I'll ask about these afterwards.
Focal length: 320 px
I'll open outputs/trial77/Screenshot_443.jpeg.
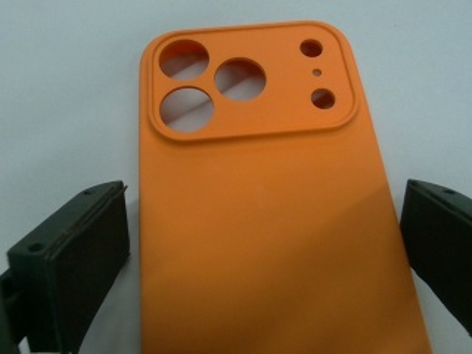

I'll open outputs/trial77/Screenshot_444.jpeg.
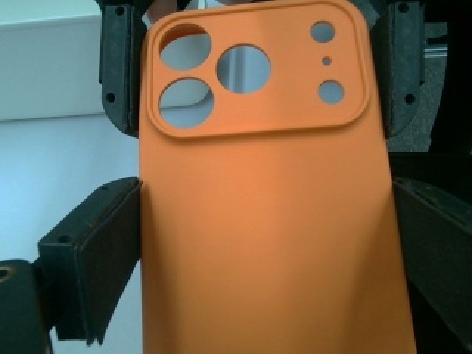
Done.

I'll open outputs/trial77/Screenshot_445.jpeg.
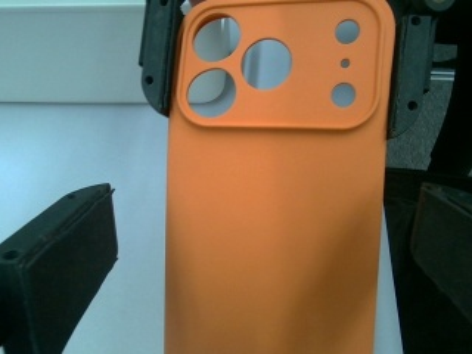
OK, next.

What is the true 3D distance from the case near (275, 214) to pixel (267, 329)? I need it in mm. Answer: 39
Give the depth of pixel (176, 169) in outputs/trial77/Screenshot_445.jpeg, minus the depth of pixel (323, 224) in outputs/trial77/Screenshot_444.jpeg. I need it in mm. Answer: 27
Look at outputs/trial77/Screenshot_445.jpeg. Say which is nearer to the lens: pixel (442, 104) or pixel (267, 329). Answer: pixel (267, 329)
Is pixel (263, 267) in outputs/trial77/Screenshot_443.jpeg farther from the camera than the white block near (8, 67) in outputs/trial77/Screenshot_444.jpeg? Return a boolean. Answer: false
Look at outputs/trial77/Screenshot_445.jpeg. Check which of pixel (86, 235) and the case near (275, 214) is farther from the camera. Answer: case near (275, 214)
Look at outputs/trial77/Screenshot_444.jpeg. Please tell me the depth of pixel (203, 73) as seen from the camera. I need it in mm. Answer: 95
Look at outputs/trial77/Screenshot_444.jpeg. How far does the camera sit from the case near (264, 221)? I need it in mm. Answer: 87
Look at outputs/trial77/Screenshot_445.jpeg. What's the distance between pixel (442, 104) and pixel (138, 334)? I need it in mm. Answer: 1299
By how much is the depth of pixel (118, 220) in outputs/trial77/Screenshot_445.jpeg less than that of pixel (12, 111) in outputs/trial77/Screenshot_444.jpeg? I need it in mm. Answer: 48
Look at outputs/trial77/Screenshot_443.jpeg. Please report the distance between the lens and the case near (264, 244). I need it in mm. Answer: 83
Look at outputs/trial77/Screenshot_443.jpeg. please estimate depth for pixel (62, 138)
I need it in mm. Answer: 113
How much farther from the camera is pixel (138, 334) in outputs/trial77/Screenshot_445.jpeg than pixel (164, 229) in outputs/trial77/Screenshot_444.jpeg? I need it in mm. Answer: 95
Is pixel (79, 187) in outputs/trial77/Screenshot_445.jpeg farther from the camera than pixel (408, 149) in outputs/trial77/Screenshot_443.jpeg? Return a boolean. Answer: true
